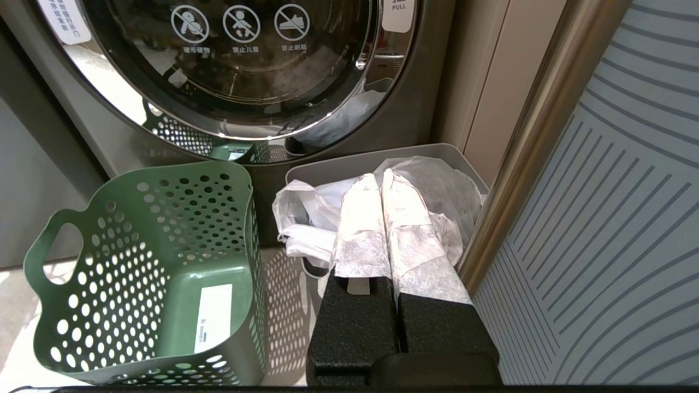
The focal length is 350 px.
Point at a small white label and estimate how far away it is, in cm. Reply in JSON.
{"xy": [217, 295], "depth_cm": 81.3}
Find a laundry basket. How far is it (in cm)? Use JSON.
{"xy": [151, 321], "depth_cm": 72.7}
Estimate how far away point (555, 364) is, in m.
0.343
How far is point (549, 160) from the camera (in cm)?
31.9
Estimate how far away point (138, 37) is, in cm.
51.4
